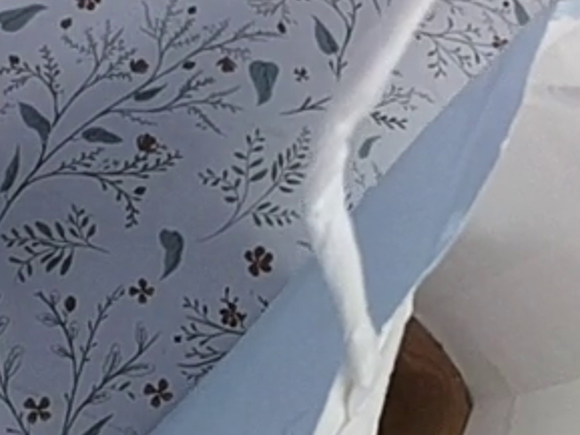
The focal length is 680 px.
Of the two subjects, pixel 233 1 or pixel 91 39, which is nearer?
pixel 91 39

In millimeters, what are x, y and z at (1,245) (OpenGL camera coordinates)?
(-152, -15, -339)

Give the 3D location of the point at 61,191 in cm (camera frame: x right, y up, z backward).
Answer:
(-12.5, 1.4, -36.0)

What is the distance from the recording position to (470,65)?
1.617ft

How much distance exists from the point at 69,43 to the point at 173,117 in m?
0.081

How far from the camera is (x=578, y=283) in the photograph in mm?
245

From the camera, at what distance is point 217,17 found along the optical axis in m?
0.436

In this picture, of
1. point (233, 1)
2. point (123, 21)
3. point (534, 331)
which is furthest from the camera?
point (233, 1)

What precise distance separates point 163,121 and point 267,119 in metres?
0.065

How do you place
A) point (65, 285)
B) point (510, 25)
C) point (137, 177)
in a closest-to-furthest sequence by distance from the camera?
point (65, 285), point (137, 177), point (510, 25)

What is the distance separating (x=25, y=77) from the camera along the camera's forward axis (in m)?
0.378

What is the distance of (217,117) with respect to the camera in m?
0.408

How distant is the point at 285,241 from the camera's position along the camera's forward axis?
39.2cm

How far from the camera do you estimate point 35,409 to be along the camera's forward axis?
0.315m

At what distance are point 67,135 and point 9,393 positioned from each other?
148 mm

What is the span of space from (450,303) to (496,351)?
0.103ft

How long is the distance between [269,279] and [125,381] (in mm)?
99

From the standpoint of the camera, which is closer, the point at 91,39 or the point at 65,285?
the point at 65,285

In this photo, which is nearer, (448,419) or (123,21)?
(448,419)

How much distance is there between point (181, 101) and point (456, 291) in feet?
0.673

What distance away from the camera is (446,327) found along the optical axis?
311 mm

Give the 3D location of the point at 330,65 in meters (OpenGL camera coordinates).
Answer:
(0.027, 0.102, -0.450)

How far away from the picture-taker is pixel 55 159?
0.366m
